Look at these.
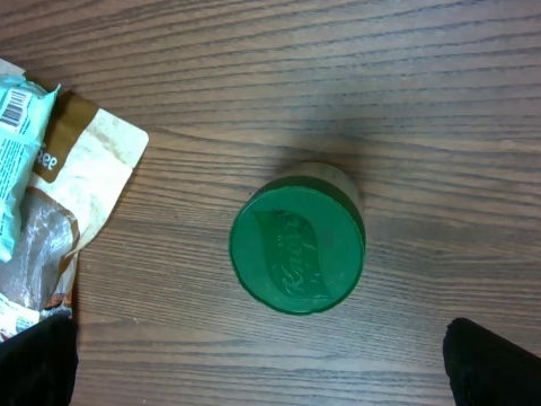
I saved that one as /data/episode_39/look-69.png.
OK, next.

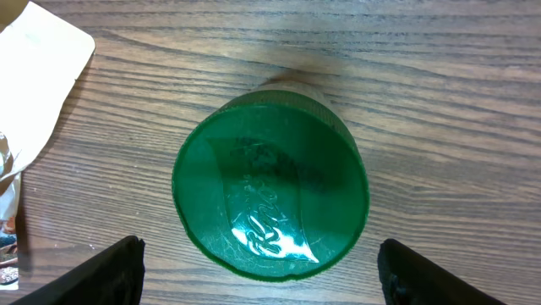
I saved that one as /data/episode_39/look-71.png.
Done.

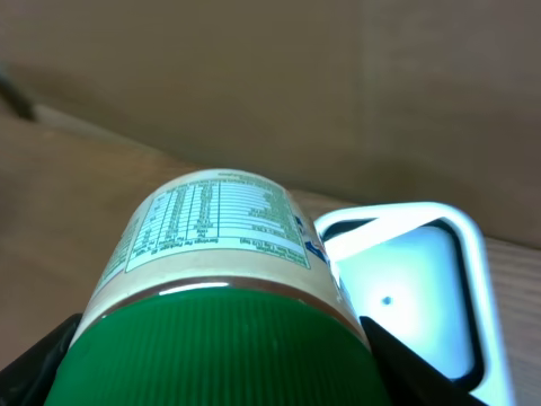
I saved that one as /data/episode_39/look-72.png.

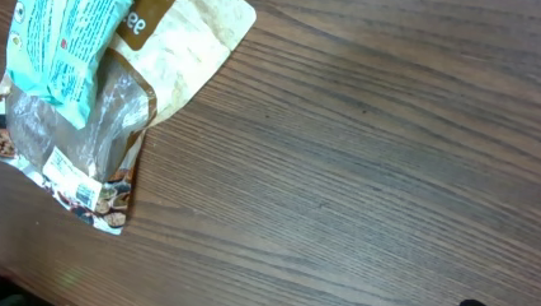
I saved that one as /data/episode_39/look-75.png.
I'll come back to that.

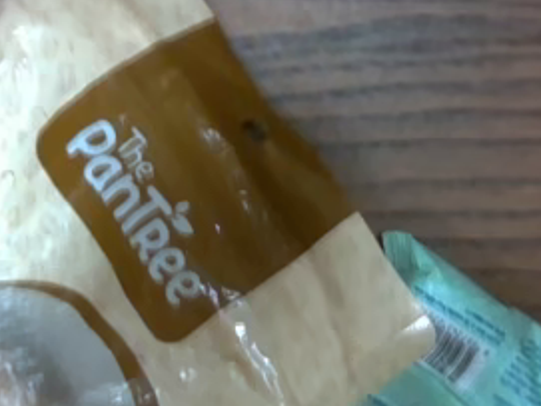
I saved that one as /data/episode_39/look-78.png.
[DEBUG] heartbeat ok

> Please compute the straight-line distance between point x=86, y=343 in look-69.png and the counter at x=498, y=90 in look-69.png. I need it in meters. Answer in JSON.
{"result_m": 0.37}
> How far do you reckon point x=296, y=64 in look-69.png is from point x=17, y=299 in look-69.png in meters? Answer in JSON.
{"result_m": 0.28}
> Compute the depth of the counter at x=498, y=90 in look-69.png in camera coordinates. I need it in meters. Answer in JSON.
{"result_m": 0.21}
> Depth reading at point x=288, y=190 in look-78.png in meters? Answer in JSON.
{"result_m": 0.18}
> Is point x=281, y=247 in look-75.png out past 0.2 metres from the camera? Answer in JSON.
{"result": true}
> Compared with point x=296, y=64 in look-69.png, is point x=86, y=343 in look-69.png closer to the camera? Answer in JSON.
{"result": false}
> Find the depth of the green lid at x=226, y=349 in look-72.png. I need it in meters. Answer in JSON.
{"result_m": 0.05}
